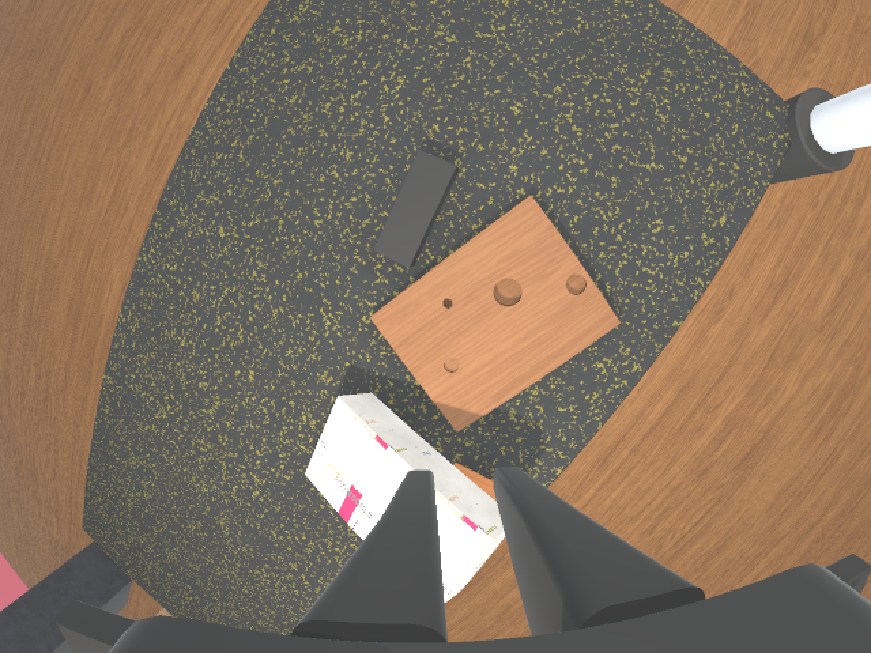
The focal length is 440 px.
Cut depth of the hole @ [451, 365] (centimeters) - 0.4cm
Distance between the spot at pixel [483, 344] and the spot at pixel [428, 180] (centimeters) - 15.7cm
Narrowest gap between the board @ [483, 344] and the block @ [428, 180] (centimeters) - 1.3cm
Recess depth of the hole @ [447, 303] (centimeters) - 1.1cm
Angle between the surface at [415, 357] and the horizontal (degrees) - 0 deg
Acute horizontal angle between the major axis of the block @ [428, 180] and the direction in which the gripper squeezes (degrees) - 65 deg
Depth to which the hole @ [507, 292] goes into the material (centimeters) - 1.1cm
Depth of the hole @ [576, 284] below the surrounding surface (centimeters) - 0.7cm
